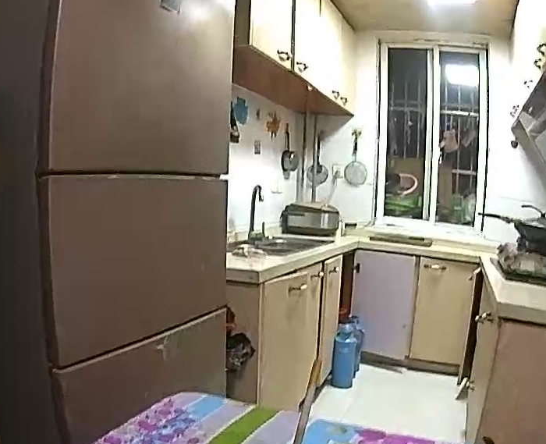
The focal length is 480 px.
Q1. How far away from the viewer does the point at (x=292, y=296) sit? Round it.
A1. Somewhere near 2.0 m.

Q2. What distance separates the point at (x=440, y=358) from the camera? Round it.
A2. Depth: 2.8 m.

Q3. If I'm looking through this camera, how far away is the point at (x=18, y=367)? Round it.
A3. The depth is 0.8 m.

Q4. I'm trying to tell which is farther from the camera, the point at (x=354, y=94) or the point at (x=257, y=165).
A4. The point at (x=354, y=94).

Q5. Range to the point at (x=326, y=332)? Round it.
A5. Close to 2.5 m.

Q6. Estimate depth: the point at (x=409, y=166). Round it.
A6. Depth: 3.4 m.

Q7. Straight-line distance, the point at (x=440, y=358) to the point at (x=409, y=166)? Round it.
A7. Close to 1.4 m.

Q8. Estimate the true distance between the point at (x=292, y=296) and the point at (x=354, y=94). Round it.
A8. roughly 1.9 m

